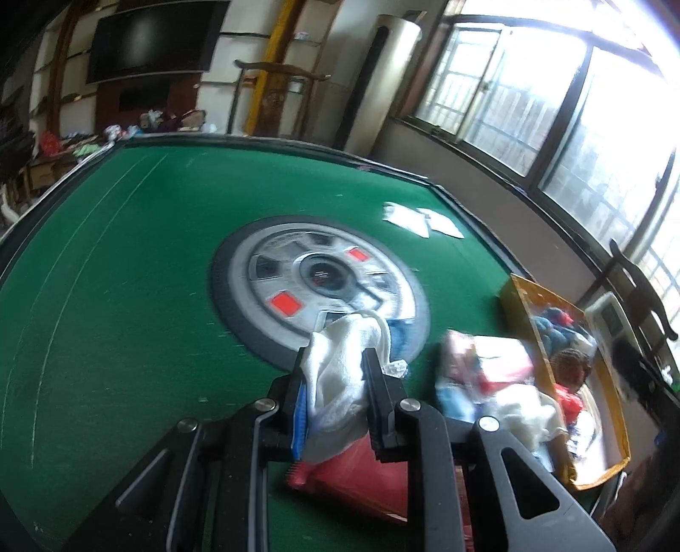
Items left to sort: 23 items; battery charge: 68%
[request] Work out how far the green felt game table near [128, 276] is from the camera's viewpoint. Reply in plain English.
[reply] It's 17.9 cm away.
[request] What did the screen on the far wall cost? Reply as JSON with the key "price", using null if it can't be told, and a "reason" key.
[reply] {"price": null, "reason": "A photo can't show what the screen cost."}
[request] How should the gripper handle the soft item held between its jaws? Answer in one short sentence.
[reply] Keep a light but steady grip so the fabric neither slips nor tears.
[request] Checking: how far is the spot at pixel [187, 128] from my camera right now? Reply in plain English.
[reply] Depth: 153.8 cm.
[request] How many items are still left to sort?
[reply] 23 items
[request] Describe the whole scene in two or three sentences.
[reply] A gripper holds a crumpled white cloth over a large green table with a round grey panel at its centre. Packets, a red item and an open yellowish box of assorted things sit towards the near right. Behind the table are wooden chairs, a wall-mounted screen, shelves and a row of bright windows.
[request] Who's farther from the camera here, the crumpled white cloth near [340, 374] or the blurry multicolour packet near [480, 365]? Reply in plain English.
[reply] My answer is the blurry multicolour packet.
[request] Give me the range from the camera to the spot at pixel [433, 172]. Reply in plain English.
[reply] Approximately 150.6 cm.
